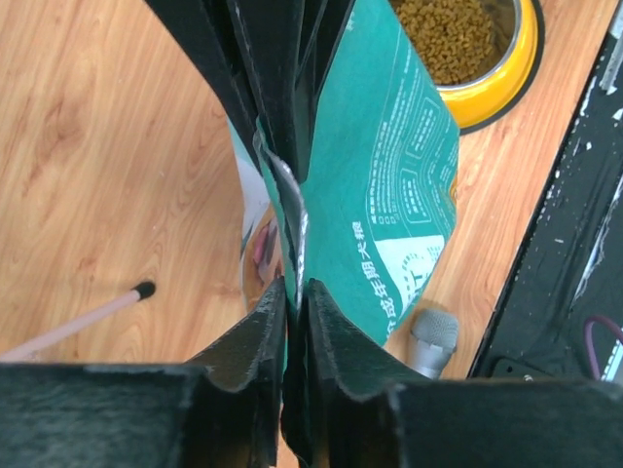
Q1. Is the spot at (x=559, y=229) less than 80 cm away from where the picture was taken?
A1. Yes

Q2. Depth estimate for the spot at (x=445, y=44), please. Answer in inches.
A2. Around 17.5 in

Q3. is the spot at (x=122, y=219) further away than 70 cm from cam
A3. No

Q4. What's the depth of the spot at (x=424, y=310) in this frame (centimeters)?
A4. Around 45.1 cm

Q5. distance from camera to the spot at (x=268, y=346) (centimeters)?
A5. Around 8.8 cm

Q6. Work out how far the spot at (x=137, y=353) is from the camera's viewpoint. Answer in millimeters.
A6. Around 501 mm

